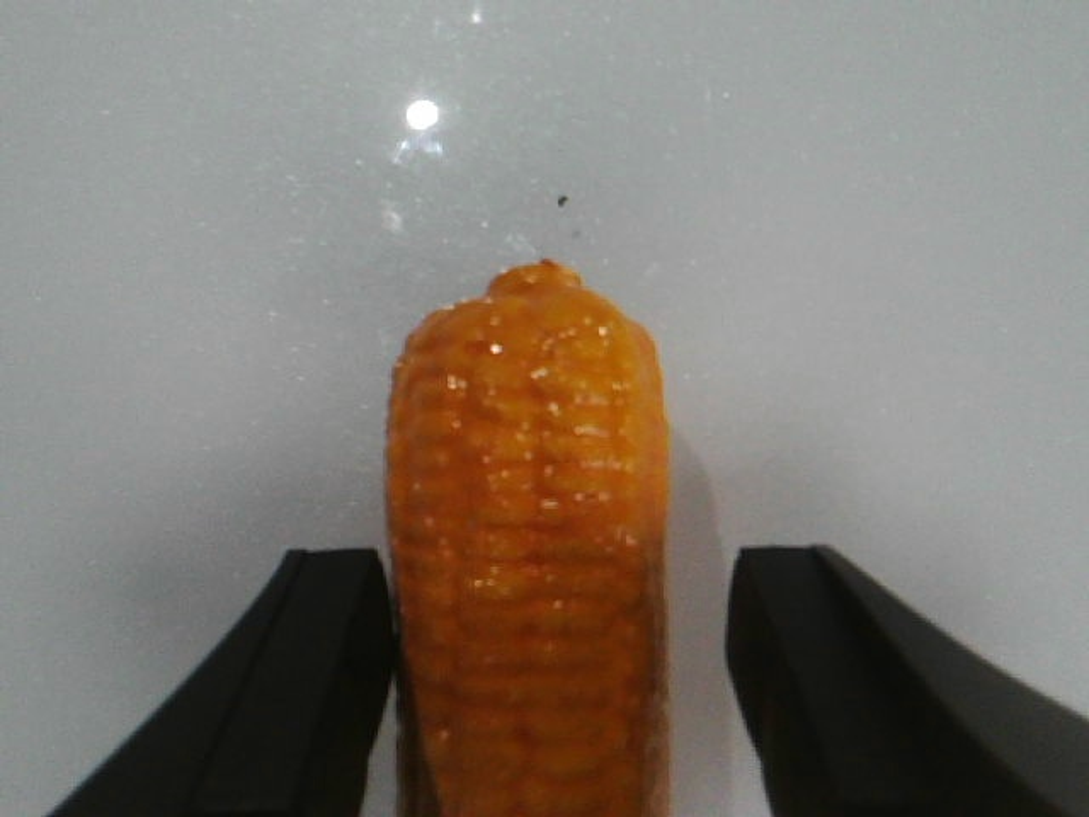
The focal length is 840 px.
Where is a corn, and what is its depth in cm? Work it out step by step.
Pixel: (528, 484)
Endpoints: (390, 538), (662, 538)
Size in pixels = 662 - 390 = 272 px
Actual size ≈ 3.7 cm
Depth = focal length * actual size / size in pixels = 840 * 3.7 / 272 = 11.4 cm
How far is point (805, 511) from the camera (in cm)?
15.3
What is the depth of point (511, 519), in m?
0.108
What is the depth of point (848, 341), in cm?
15.8
